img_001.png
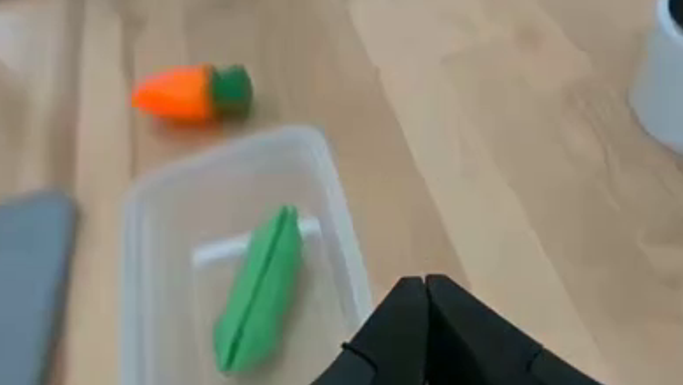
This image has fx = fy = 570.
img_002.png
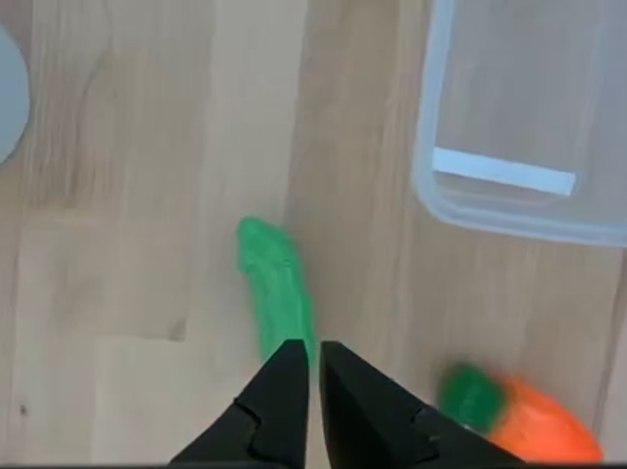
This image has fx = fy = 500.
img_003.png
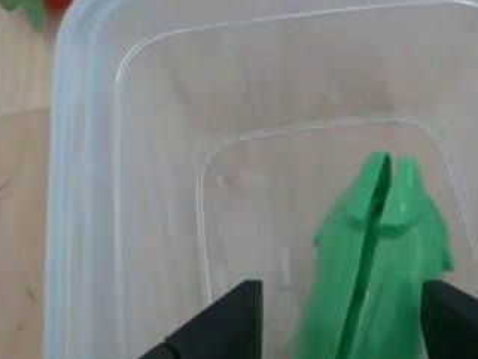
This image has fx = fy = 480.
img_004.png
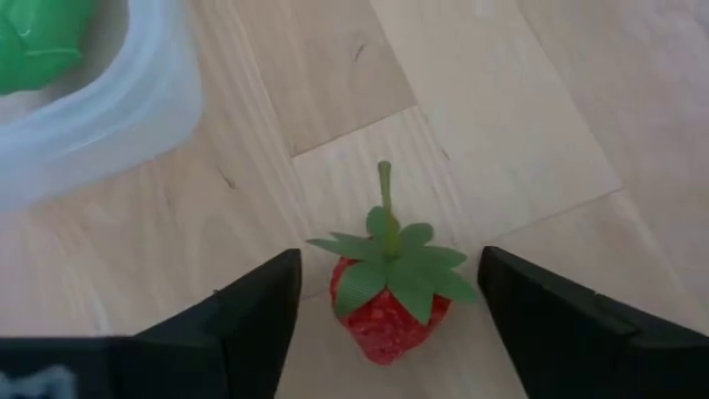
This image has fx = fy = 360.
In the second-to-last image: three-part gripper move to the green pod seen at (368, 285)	Right 0.5 cm; up 0.3 cm; forward 0.4 cm.
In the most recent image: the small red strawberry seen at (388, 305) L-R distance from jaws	Left 0.3 cm.
